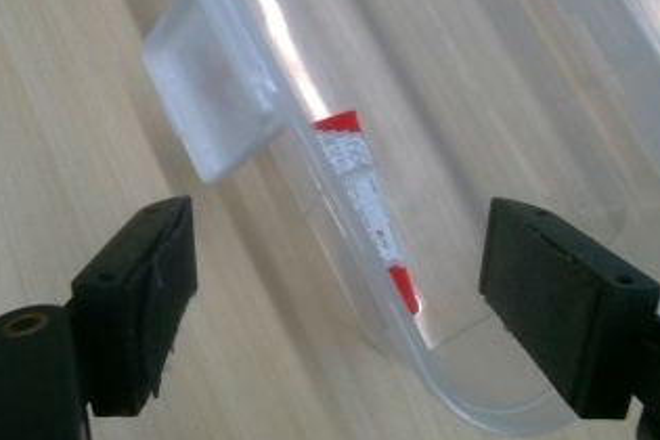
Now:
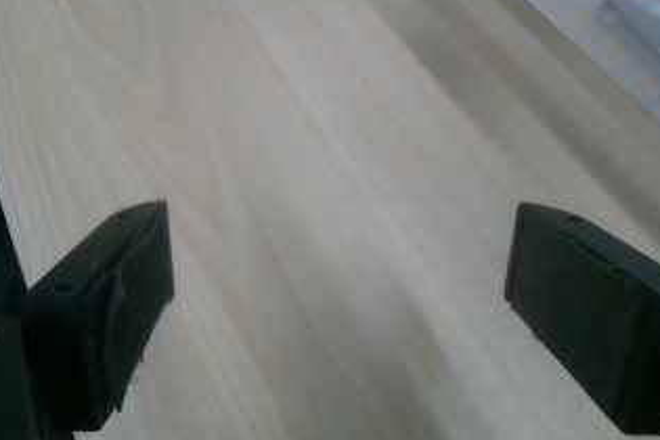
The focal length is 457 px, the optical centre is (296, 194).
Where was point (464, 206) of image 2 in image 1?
hidden
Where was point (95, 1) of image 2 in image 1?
out of view
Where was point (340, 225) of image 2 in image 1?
hidden
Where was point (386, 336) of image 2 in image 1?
hidden
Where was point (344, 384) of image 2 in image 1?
hidden
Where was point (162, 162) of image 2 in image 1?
out of view
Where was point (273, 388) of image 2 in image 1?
hidden
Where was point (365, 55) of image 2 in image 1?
[120, 154]
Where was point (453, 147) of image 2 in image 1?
hidden
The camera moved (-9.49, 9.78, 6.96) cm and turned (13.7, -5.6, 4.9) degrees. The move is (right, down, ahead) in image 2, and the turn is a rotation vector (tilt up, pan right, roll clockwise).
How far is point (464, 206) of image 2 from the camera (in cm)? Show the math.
Match in image 1: hidden, so can't triangulate
Depth ≈ 15.0 cm
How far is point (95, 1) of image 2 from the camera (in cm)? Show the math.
Match in image 1: out of view, so can't triangulate
Depth ≈ 19.1 cm
